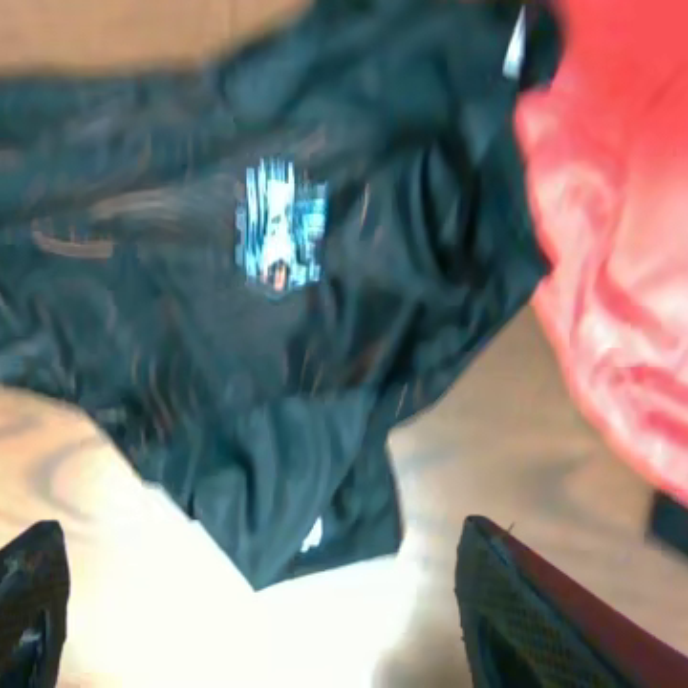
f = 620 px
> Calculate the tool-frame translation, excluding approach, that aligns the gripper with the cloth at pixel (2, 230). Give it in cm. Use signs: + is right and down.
(-18.7, 4.1)
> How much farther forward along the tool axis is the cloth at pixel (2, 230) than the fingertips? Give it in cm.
36.6
